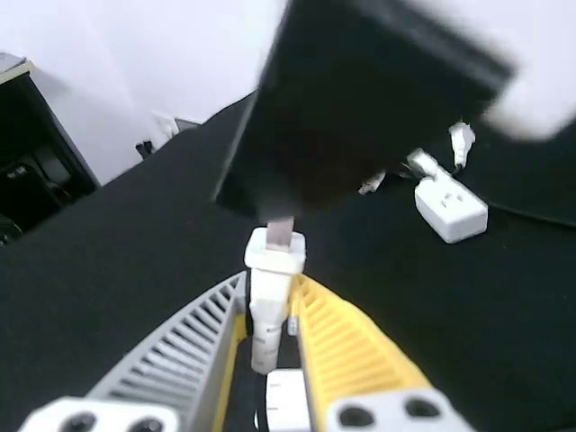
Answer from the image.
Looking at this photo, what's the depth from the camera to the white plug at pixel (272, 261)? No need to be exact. about 11 cm
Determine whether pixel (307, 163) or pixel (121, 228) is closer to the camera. pixel (307, 163)
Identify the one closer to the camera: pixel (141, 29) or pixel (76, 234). pixel (76, 234)
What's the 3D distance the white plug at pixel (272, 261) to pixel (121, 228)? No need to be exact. about 34 cm
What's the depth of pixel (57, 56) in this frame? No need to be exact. about 142 cm
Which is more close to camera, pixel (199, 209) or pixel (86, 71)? pixel (199, 209)
